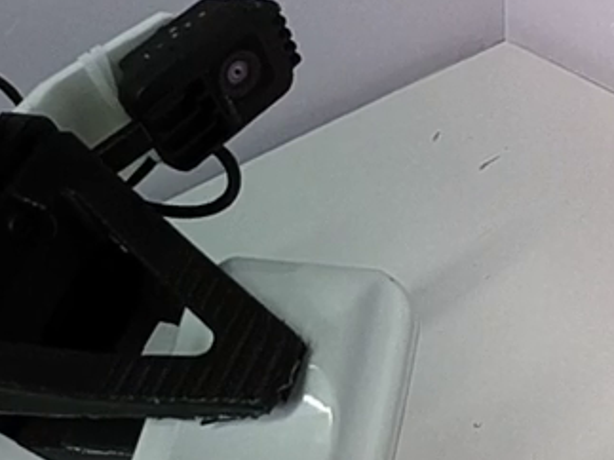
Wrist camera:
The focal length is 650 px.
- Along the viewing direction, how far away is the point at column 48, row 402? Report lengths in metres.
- 0.113 m
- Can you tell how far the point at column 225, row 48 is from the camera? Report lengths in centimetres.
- 18.4 cm
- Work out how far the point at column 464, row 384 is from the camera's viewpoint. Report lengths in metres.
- 0.404 m
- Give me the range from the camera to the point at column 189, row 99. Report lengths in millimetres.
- 184 mm
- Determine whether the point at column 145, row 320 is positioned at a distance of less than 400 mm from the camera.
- Yes
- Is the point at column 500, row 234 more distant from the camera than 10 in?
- Yes
